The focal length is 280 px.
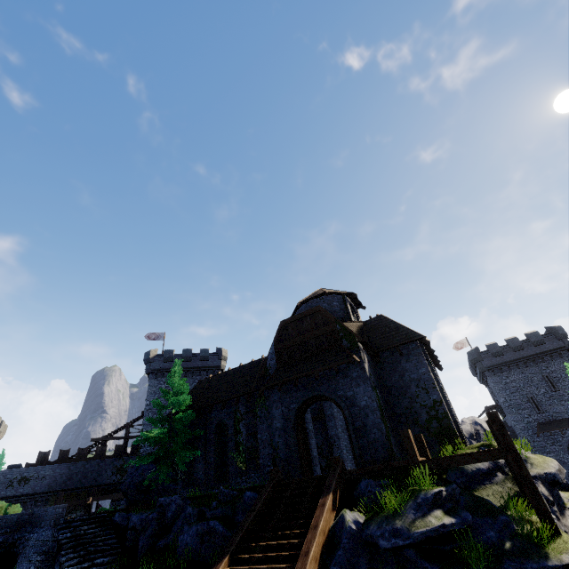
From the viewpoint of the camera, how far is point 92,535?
13.4m

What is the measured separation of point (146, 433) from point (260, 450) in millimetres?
7662

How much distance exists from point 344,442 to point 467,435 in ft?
29.1

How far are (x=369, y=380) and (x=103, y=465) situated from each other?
37297 mm

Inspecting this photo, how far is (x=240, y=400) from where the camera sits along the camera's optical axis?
21719 mm

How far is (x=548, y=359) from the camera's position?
3809 centimetres

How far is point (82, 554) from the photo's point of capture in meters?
12.3

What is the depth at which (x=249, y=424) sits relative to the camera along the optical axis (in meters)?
20.7

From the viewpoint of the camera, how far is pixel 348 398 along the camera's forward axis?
14961 millimetres

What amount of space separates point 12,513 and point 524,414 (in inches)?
2026

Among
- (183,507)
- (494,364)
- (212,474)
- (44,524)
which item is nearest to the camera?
(183,507)

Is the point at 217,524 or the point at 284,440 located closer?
the point at 217,524

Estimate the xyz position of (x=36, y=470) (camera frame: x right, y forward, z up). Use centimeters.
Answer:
(-2837, 3259, -2134)

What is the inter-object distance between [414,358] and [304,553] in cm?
1194

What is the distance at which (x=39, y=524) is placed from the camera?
1427 centimetres

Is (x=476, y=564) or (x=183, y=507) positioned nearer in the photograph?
(x=476, y=564)

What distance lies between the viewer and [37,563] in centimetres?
1227

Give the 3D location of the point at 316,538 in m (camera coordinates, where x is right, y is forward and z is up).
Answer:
(0.94, 8.22, -7.33)

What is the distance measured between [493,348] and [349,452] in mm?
30671

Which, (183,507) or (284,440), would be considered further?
(284,440)

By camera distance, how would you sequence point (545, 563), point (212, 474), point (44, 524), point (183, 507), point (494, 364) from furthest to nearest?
point (494, 364) → point (212, 474) → point (44, 524) → point (183, 507) → point (545, 563)

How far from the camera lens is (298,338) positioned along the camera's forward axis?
59.5 ft

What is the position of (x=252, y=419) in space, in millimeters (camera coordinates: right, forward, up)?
(-2295, 20688, -9794)
